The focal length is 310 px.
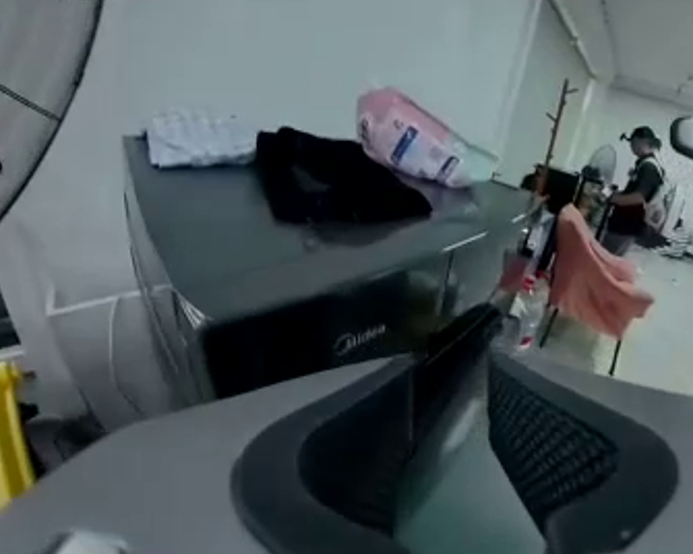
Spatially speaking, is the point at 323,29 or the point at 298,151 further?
the point at 323,29

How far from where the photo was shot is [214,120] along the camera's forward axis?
451 millimetres

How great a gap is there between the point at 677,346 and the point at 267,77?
310.0cm

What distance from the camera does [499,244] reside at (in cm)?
33.9

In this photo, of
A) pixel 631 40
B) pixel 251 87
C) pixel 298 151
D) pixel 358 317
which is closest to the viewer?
pixel 358 317

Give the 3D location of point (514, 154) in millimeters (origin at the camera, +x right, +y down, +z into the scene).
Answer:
(1453, -1079, 2331)

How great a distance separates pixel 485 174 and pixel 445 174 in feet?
0.22

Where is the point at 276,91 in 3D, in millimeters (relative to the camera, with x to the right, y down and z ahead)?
(-223, -500, 802)

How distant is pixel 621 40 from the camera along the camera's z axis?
6.790ft

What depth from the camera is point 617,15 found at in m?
1.65

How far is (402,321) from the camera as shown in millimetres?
255

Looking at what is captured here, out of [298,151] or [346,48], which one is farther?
[346,48]

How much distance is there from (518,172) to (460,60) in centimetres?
186.0

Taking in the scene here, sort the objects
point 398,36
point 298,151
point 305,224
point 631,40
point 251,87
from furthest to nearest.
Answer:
point 631,40 > point 398,36 > point 251,87 > point 298,151 > point 305,224

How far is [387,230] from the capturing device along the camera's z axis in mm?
275

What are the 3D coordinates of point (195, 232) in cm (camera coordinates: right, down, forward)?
(-10.9, -2.8, 22.7)

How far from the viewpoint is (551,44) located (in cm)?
185.1

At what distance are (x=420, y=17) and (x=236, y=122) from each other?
0.95 metres

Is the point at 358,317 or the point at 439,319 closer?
the point at 358,317

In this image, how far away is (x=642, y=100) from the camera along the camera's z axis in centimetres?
258.6

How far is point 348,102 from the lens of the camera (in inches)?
37.72

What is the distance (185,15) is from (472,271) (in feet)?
2.69

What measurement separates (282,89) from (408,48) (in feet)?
1.78
